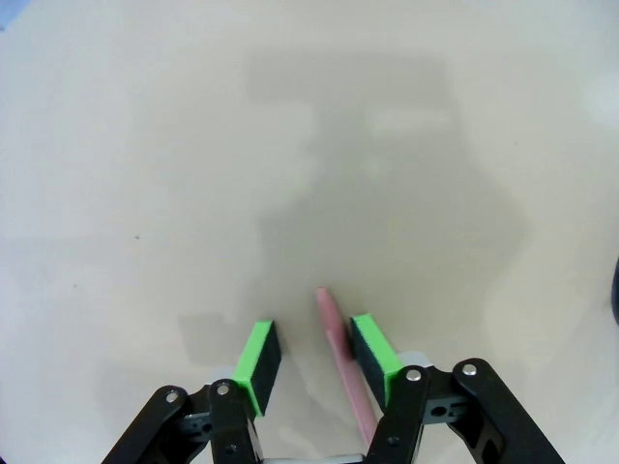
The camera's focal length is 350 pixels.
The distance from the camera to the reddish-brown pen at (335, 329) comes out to 6.0 inches.
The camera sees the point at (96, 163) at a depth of 5.7 inches.
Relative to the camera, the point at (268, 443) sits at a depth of 7.1 inches.
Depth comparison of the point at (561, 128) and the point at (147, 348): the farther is the point at (147, 348).
